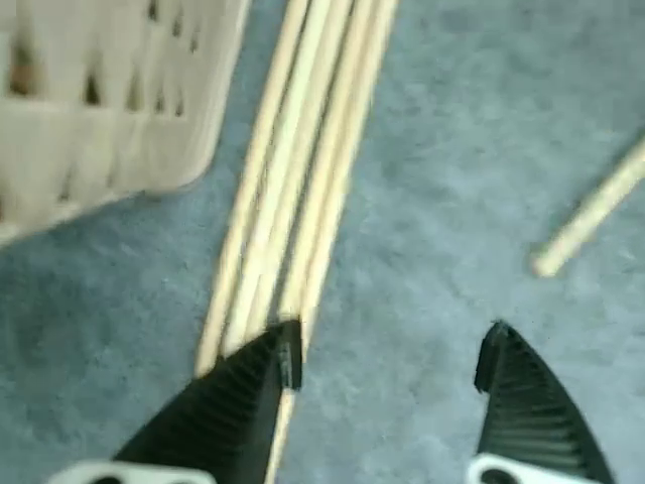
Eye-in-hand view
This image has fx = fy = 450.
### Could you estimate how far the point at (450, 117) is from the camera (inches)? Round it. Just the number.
6

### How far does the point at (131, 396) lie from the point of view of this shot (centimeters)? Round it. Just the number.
16

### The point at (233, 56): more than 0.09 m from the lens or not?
Yes

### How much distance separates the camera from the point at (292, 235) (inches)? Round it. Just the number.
6

